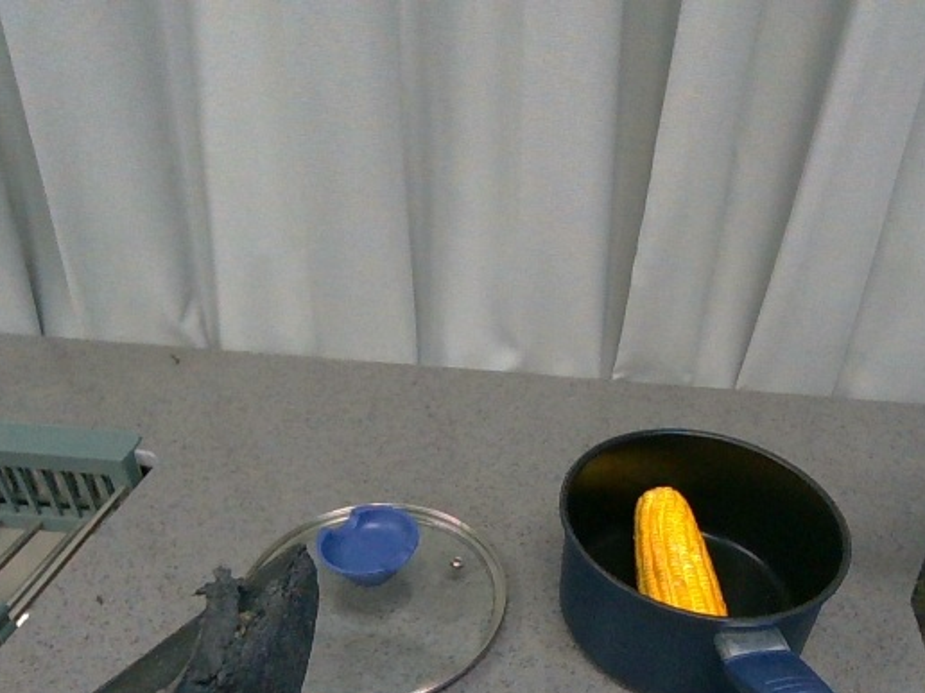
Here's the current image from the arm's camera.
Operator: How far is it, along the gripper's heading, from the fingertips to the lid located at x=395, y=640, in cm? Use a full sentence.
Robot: Looking down the gripper's axis, the fingertips are behind the lid located at x=395, y=640 by 23.9 cm.
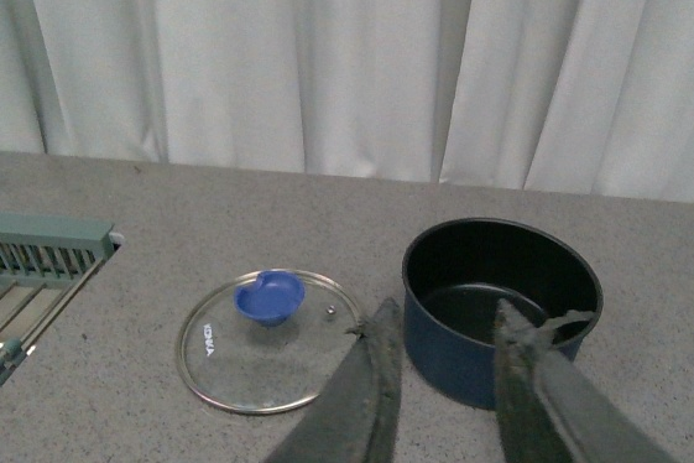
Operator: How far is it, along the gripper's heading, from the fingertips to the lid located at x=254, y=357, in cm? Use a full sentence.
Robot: Looking down the gripper's axis, the fingertips are behind the lid located at x=254, y=357 by 24.4 cm.
